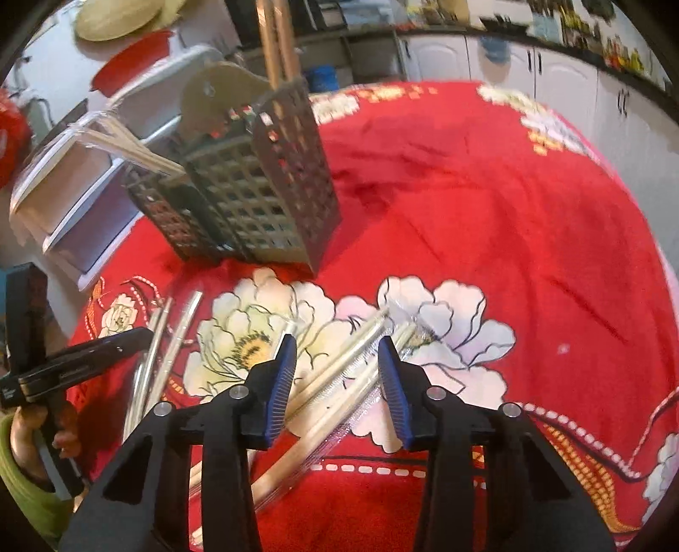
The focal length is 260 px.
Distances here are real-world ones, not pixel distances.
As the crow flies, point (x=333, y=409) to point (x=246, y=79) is 0.226 m.
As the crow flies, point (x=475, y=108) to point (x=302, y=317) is 0.391 m.
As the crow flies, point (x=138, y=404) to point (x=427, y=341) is 0.227 m.
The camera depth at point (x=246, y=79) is 0.142 m.
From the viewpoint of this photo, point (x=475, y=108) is 0.293 m away.
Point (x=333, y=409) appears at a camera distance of 0.125 m.
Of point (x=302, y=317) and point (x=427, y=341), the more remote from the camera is point (x=302, y=317).
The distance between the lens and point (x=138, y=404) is 0.151 m.
